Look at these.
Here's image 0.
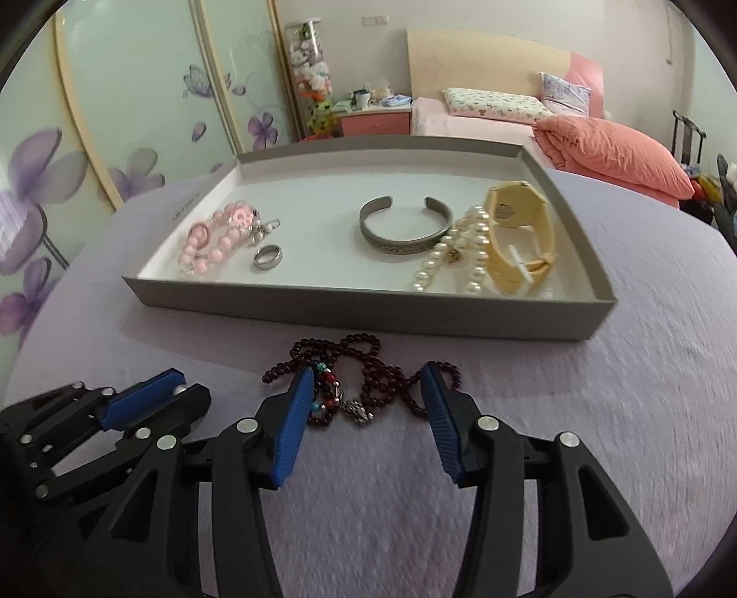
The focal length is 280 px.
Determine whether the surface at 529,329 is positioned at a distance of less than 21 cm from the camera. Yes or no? Yes.
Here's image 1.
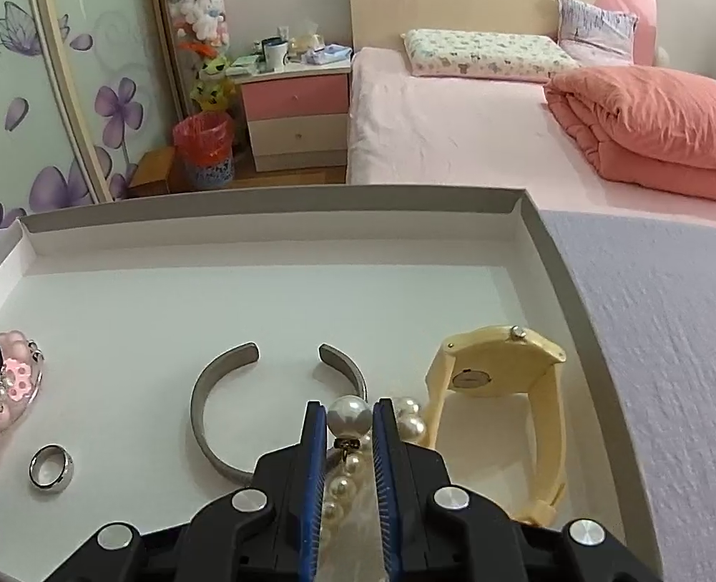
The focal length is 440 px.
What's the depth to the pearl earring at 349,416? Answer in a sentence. From the viewpoint of this photo, the pearl earring at 349,416 is 12.4 cm away.
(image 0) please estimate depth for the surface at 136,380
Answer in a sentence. The surface at 136,380 has a depth from the camera of 13.8 cm.
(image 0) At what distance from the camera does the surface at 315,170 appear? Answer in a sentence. The depth at the surface at 315,170 is 27.4 cm.
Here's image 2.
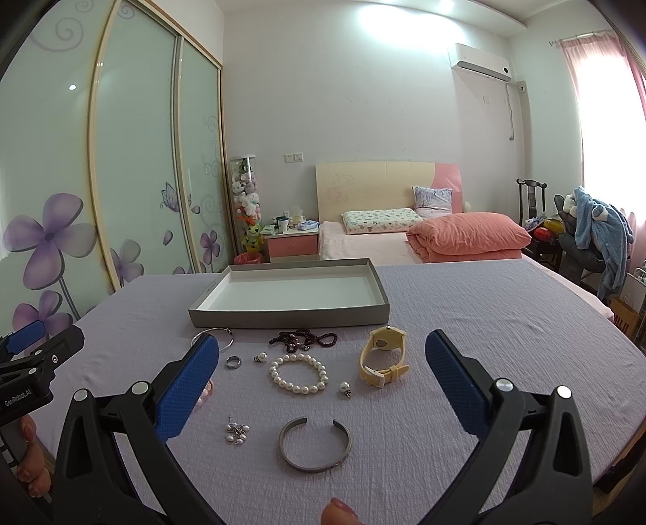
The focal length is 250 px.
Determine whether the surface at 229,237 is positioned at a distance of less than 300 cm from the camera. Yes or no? Yes.
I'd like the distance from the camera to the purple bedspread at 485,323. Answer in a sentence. The distance between the camera and the purple bedspread at 485,323 comes out to 31.9 cm.
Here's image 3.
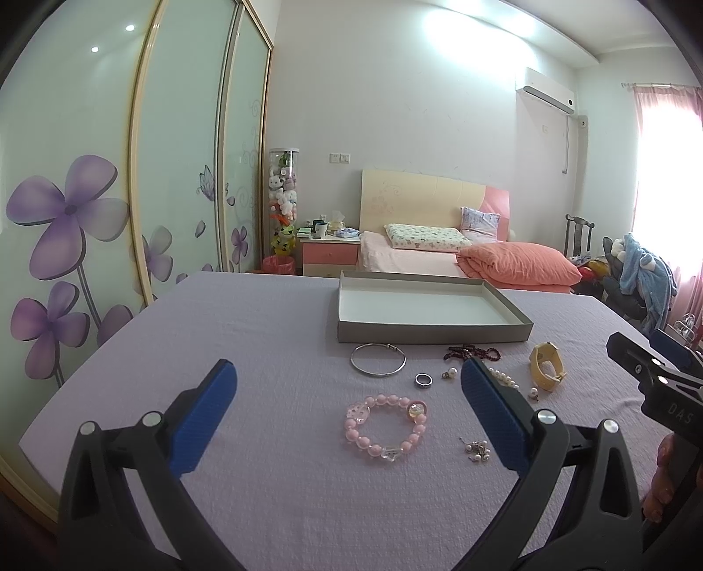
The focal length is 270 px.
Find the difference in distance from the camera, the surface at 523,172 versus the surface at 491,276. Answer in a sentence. The surface at 523,172 is farther from the camera than the surface at 491,276 by 86.9 cm.
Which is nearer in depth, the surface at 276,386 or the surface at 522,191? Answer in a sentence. Weighing the surface at 276,386 against the surface at 522,191 for camera distance, the nearer is the surface at 276,386.
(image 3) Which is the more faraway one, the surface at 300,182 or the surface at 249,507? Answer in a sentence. Of the two, the surface at 300,182 and the surface at 249,507, the farther is the surface at 300,182.
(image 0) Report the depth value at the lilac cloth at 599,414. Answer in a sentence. Looking through the camera, the lilac cloth at 599,414 is about 9.6 cm away.
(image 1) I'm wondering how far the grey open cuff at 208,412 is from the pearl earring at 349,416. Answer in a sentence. Between the pearl earring at 349,416 and the grey open cuff at 208,412, the distance is 6.8 cm.
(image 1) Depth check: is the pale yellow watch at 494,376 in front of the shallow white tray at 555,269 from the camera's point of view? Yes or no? Yes.
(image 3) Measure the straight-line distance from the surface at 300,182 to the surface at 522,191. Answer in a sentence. The 3D distance between the surface at 300,182 and the surface at 522,191 comes to 216.8 cm.
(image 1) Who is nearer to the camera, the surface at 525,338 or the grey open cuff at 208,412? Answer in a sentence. Of the grey open cuff at 208,412 and the surface at 525,338, the one nearer the lens is the surface at 525,338.
